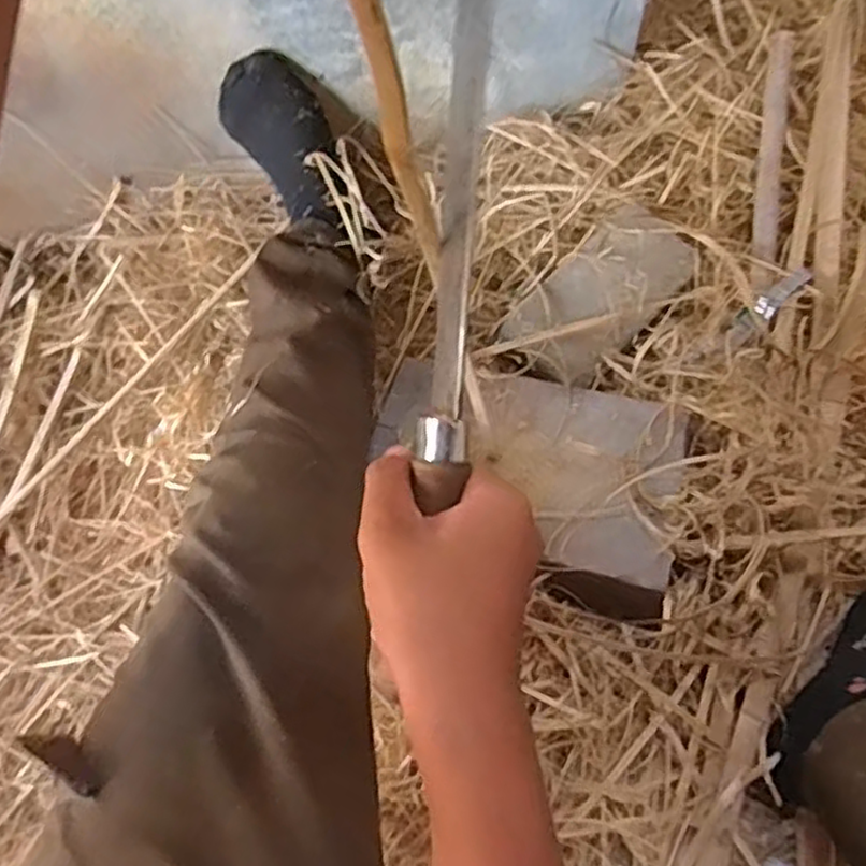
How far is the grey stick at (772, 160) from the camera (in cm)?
83.6
